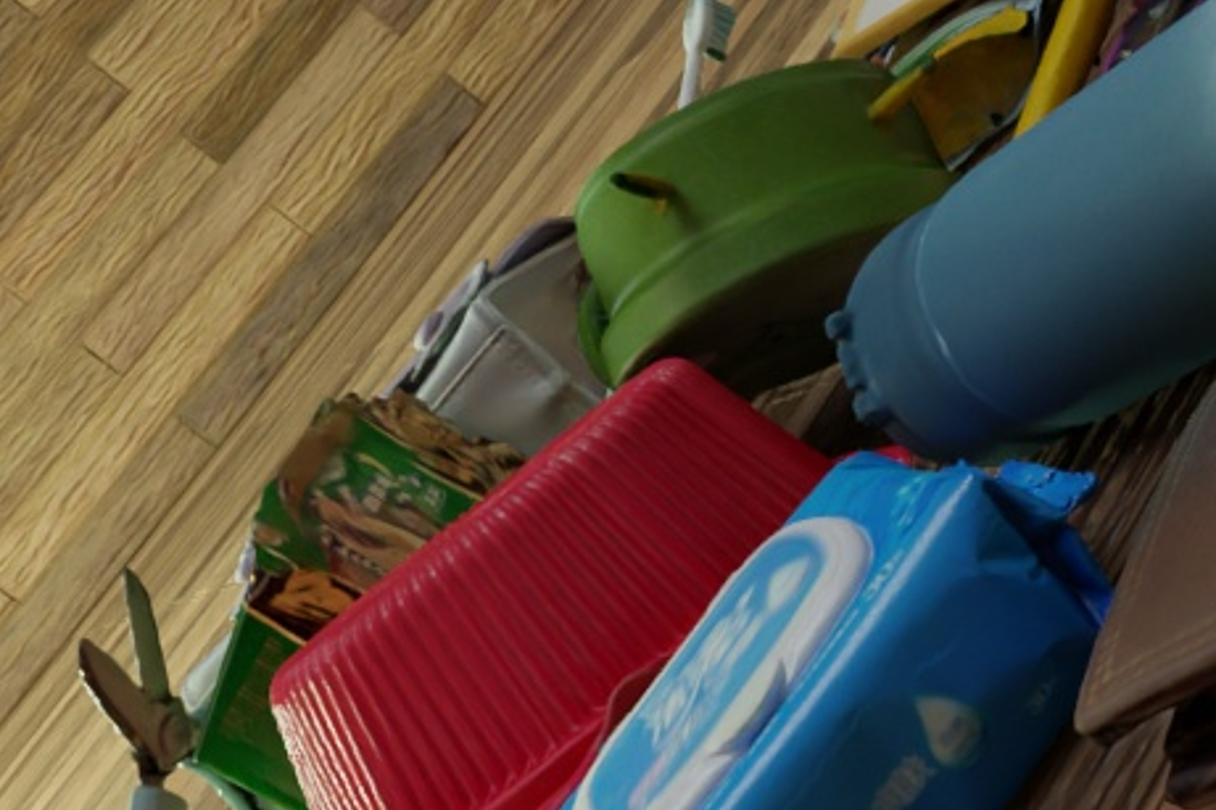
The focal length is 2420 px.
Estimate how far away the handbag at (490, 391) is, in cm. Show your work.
Endpoints: (175, 683), (590, 365)
True span ≈ 19.3 cm
Span in the image = √((590 − 175)² + (683 − 365)²) = 523 px
Distance = focal length × true span / span in the image = 2420 × 19.3 / 523 = 89.3 cm
